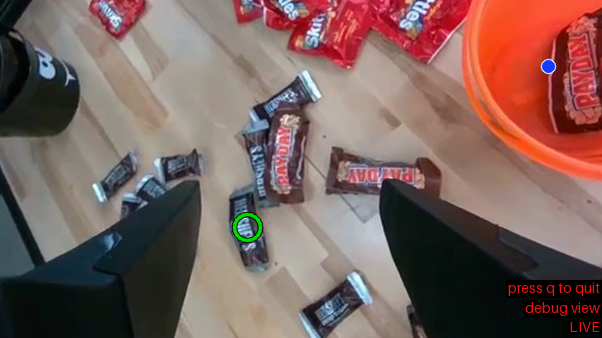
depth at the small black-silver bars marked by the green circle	37.5 centimeters
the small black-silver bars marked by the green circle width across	3.1 centimeters
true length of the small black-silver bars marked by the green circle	8.1 centimeters
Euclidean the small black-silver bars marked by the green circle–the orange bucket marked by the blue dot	29.1 centimeters
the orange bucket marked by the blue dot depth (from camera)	29.5 centimeters
